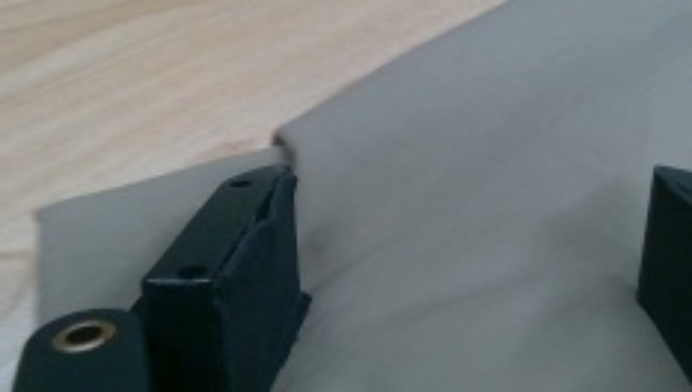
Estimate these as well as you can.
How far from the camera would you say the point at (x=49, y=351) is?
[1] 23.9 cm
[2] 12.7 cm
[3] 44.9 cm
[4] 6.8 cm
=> 4
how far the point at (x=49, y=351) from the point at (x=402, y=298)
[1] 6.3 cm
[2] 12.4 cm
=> 1
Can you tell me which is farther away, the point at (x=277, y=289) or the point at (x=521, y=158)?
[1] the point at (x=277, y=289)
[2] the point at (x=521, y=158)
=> 2
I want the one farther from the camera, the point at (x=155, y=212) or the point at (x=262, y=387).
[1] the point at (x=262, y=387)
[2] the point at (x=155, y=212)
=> 2
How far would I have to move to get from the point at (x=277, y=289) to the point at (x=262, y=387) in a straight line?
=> 1.4 cm.
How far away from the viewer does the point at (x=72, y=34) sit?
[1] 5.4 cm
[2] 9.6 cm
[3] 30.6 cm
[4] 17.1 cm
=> 4
